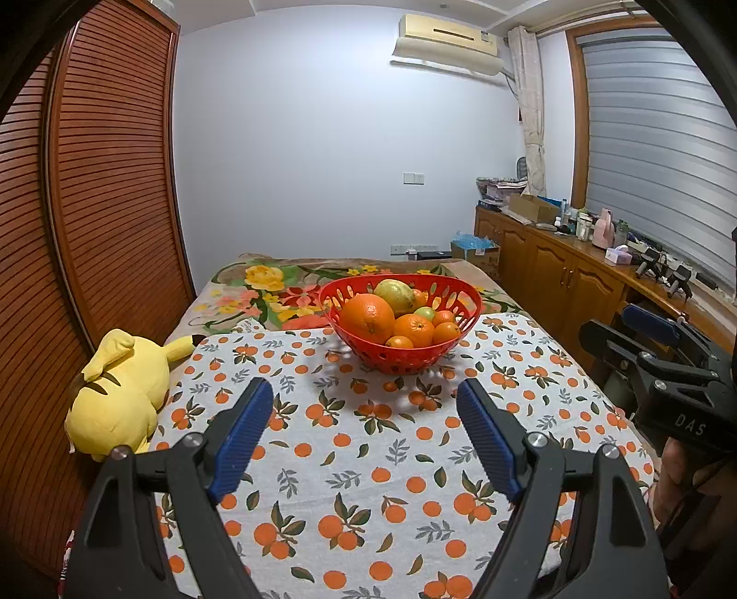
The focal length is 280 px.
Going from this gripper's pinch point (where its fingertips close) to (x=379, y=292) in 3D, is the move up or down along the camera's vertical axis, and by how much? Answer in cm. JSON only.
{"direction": "up", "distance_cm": 5.5}

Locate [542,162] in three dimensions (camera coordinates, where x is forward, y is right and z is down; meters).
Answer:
(1.679, 1.373, -1.122)

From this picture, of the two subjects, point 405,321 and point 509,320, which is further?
point 509,320

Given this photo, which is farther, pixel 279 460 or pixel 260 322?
pixel 260 322

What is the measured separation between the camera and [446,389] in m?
0.383

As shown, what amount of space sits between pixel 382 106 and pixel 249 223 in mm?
1398

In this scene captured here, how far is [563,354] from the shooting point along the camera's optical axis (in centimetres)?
42.7

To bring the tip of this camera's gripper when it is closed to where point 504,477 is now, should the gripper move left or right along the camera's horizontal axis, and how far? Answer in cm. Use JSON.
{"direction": "right", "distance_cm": 4.3}

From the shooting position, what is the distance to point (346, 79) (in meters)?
1.609

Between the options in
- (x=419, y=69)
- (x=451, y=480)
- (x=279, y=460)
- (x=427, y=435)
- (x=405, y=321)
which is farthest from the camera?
(x=419, y=69)

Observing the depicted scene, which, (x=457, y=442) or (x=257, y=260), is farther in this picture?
(x=257, y=260)

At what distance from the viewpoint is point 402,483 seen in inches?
10.12

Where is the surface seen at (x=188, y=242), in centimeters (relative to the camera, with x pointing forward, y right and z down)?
(203.2, -153.2, -54.6)

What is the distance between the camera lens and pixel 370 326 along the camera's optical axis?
0.349 meters

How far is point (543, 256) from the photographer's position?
1487 millimetres

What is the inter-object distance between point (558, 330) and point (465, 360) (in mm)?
1374

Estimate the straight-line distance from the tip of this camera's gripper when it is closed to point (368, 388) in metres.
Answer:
0.274

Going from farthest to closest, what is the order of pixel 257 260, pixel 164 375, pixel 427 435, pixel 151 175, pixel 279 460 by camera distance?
pixel 257 260 → pixel 151 175 → pixel 164 375 → pixel 427 435 → pixel 279 460

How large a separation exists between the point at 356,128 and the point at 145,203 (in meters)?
1.597

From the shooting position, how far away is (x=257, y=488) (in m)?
0.243

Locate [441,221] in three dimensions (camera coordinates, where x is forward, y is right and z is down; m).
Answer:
(2.286, 0.638, -0.726)

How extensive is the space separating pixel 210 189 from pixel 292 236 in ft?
2.640

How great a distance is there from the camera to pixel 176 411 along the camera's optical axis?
0.323 metres

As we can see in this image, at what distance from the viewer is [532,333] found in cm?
49.7

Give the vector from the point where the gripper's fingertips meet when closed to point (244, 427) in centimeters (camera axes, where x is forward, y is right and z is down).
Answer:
(-4.4, -4.3, 0.8)

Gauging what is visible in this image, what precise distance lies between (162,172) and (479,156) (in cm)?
227.0

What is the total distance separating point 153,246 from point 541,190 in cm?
247.2
